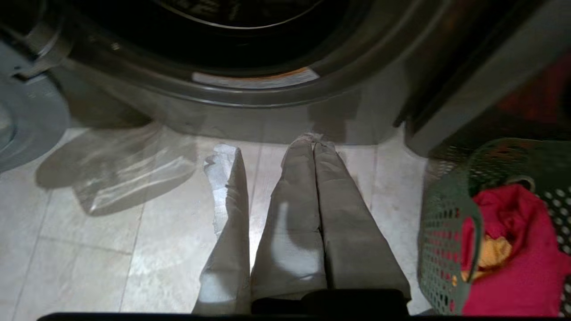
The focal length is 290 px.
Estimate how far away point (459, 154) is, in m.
0.687
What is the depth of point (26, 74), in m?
0.417
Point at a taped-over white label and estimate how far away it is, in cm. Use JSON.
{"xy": [304, 75], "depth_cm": 51.4}
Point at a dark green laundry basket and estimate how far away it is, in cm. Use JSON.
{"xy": [510, 159], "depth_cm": 57.1}
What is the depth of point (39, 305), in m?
0.873
